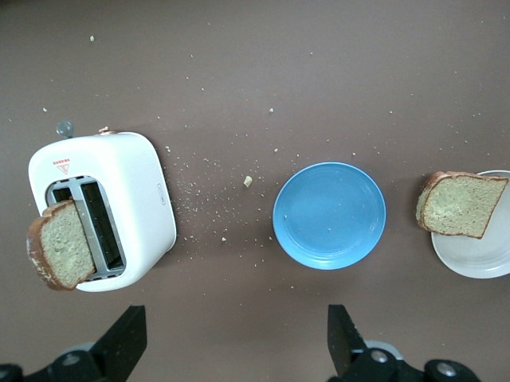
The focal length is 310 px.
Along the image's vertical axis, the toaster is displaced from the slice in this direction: up.
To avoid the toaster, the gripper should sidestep right.
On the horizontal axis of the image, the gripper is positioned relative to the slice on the right.
